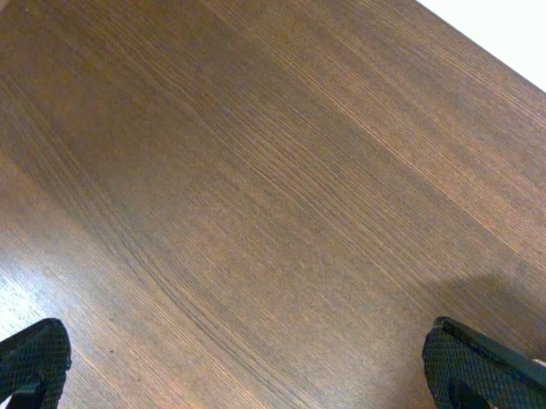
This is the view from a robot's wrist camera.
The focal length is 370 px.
| the point at column 262, row 47 depth (from camera) | 0.408 meters. |
| the point at column 444, row 314 camera depth | 0.372 meters. |
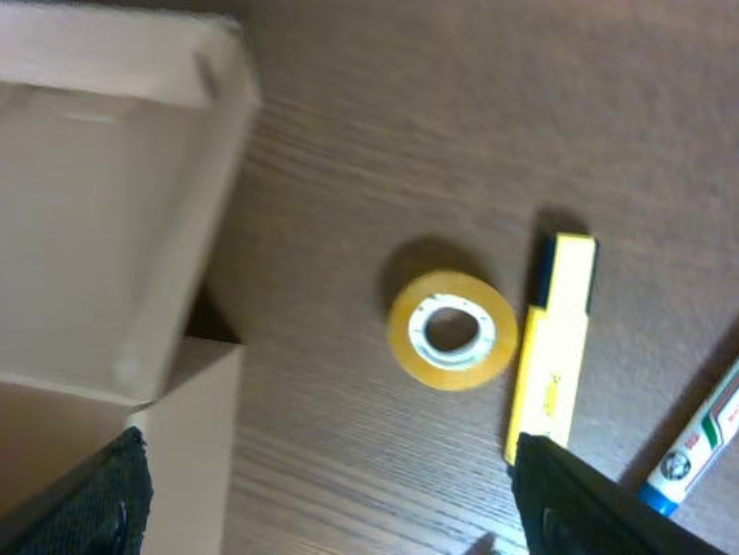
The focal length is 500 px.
| the point at column 290, row 290 depth (from camera) | 0.251 meters. |
| the point at column 499, row 341 camera depth | 0.228 meters. |
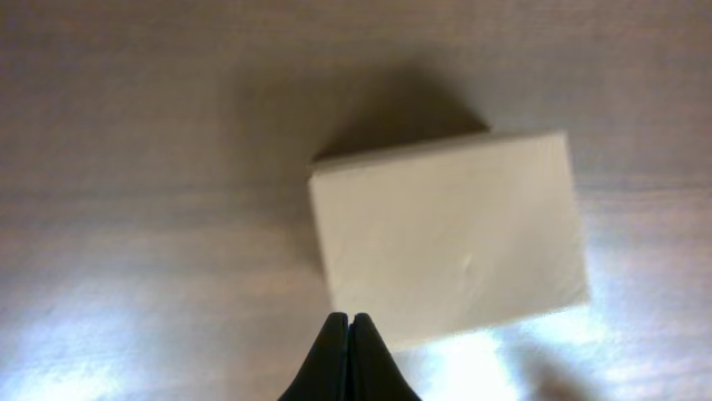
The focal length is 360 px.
| the point at column 99, row 294 depth (from camera) | 0.347 meters. |
| the point at column 404, row 193 camera depth | 0.264 meters. |
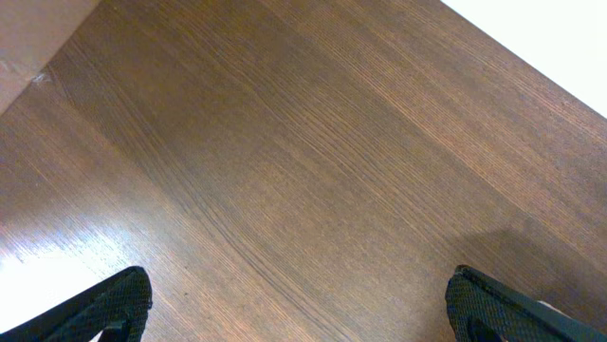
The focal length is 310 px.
| the point at column 49, row 140 depth (from camera) | 0.425 meters. |
| the point at column 481, row 199 camera depth | 0.370 meters. |
